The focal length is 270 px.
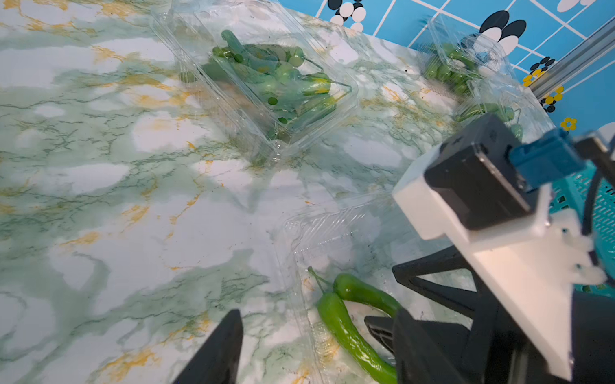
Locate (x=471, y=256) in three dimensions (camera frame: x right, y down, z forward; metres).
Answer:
(0.065, 0.023, 0.109)

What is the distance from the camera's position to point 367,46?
0.458 metres

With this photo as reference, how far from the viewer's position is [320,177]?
29.9cm

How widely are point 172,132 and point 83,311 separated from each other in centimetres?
14.4

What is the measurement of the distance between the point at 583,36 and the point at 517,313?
84.7cm

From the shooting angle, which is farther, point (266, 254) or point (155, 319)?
point (266, 254)

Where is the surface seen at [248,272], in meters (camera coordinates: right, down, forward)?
(-0.048, 0.061, 0.232)

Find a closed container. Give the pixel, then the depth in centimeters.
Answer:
(260,79), 24.5 centimeters

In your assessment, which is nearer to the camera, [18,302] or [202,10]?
[18,302]

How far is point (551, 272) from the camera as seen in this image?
0.107 meters

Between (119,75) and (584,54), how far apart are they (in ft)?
3.076

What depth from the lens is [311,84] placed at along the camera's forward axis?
0.881 ft

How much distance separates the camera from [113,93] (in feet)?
0.822

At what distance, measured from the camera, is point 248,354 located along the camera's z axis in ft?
0.684

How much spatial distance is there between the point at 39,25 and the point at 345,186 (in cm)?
33.3

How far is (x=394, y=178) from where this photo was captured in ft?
1.121

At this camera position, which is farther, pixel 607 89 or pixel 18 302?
pixel 607 89

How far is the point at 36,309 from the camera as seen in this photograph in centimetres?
17.6
